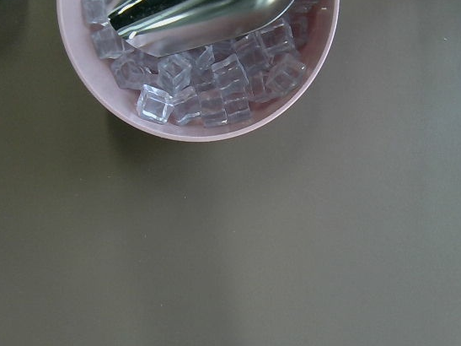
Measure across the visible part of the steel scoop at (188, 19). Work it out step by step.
Physical span ≈ 12.1 cm
Edges: (109, 19), (275, 19)
Span in the image = 275 - 109 = 166 px
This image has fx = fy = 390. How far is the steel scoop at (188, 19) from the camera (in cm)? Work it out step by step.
Depth = focal length · physical span / span in the image = 390 · 12.1 / 166 = 28.4 cm
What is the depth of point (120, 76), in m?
0.310
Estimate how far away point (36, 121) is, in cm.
37.0
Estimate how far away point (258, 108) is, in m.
0.311
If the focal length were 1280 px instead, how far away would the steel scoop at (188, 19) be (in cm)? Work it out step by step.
Depth = focal length · physical span / span in the image = 1280 · 12.1 / 166 = 93.3 cm
